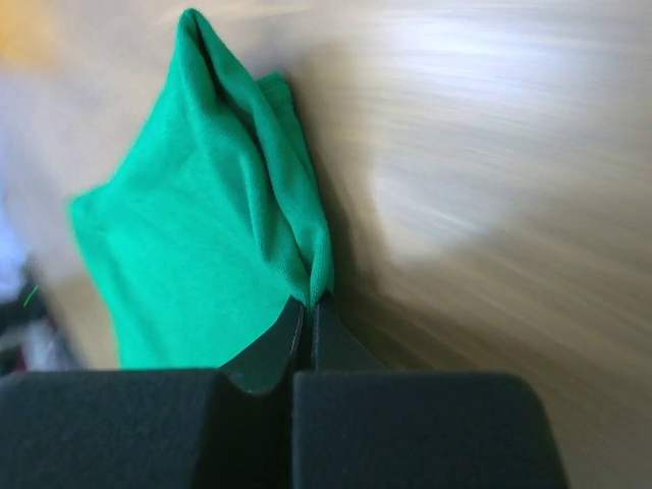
proximity winner the spot at pixel [56, 105] vs the cloth at [209, 225]: the cloth at [209, 225]
camera distance difference the spot at pixel [56, 108] vs the spot at pixel [437, 107]: 25.8cm
the spot at pixel [412, 453] camera distance: 3.0cm
lens-to-spot at pixel [348, 283] distance: 15.0cm
excess range of the spot at pixel [188, 160] relative to the spot at pixel [456, 365]: 5.9cm
